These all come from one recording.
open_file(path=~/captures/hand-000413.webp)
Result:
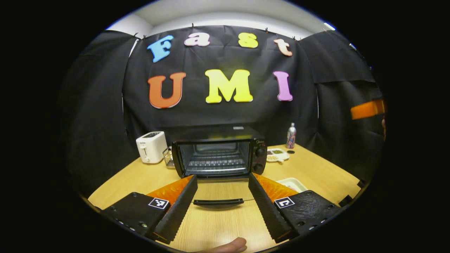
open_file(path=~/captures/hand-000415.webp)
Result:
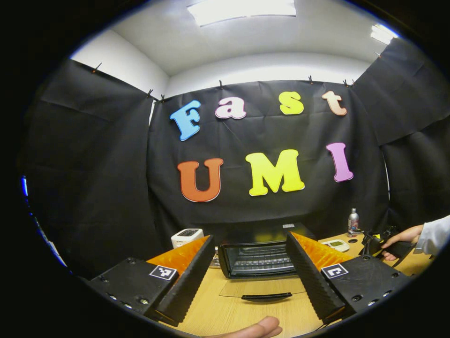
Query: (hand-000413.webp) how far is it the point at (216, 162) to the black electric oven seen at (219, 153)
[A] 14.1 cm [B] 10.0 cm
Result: [B]
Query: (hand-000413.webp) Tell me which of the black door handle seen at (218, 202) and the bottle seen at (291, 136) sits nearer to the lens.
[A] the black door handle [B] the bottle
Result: [A]
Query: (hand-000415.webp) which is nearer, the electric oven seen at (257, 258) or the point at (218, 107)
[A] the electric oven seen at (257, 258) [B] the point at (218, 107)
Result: [A]
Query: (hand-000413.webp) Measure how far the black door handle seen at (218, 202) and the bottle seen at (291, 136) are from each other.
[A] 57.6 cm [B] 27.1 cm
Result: [A]
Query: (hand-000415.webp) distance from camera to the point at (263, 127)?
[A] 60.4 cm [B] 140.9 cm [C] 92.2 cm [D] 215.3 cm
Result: [C]
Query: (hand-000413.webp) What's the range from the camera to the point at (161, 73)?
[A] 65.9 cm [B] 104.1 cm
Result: [A]
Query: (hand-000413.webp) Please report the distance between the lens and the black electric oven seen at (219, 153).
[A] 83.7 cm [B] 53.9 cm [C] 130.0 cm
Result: [B]
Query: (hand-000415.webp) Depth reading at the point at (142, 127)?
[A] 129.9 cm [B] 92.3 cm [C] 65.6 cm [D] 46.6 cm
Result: [B]
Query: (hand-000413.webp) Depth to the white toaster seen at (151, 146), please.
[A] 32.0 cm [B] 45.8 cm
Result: [B]
